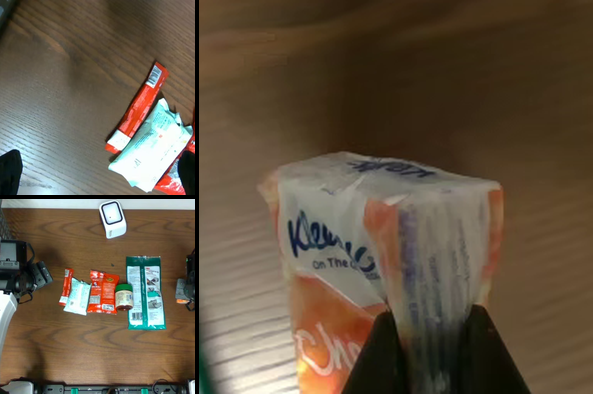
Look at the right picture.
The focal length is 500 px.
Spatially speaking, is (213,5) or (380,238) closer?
(380,238)

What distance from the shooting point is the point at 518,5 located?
0.608ft

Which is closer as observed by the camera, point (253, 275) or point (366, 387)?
point (366, 387)

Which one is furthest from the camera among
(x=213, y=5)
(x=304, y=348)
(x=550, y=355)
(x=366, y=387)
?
(x=550, y=355)

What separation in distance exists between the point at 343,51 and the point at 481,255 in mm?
115

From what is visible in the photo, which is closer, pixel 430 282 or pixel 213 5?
pixel 430 282

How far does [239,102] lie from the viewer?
0.177 meters

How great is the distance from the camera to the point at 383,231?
0.288ft

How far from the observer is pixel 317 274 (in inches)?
4.69

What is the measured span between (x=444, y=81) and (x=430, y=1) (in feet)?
0.098

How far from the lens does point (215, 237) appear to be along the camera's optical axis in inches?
7.10

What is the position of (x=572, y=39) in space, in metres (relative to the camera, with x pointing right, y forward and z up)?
(0.069, 0.189, 0.061)

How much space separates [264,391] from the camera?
0.187 m

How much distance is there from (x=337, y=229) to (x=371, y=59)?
94 mm

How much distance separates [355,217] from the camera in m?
0.098

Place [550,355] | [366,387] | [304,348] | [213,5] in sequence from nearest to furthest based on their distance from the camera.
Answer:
[366,387] → [304,348] → [213,5] → [550,355]

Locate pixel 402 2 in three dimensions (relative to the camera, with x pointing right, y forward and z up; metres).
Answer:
(0.002, 0.180, 0.071)

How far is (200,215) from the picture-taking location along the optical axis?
17.9 centimetres

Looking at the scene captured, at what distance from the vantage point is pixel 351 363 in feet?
0.381

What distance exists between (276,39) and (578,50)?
114mm

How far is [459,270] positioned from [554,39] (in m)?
0.136

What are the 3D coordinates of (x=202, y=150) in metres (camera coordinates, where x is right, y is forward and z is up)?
(-0.067, 0.177, 0.016)

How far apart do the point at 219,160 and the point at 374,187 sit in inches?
3.92
